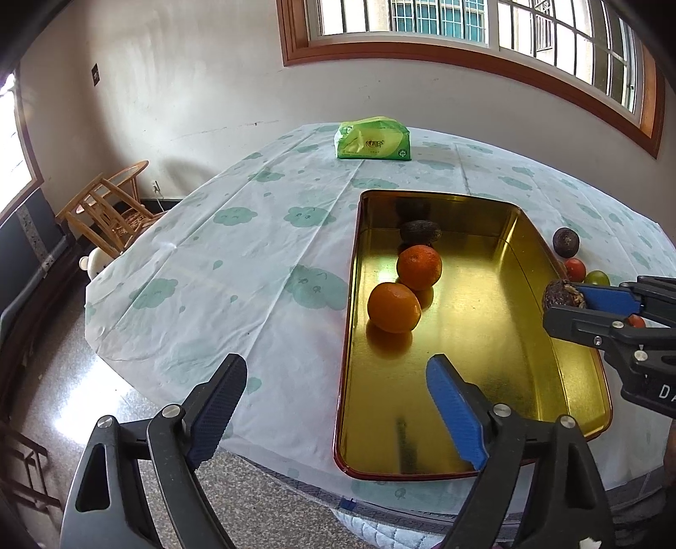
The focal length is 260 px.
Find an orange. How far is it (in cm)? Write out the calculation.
Position in the image: (393, 307)
Endpoints: (367, 308), (420, 308)
Size in pixels = 420 - 367 = 53 px
True size ≈ 3.8 cm
Depth = focal length · true size / size in pixels = 260 · 3.8 / 53 = 18.6 cm
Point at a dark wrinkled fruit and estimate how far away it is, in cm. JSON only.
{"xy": [560, 292], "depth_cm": 10.7}
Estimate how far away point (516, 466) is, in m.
0.043
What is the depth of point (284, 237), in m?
0.279
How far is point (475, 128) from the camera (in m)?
0.670
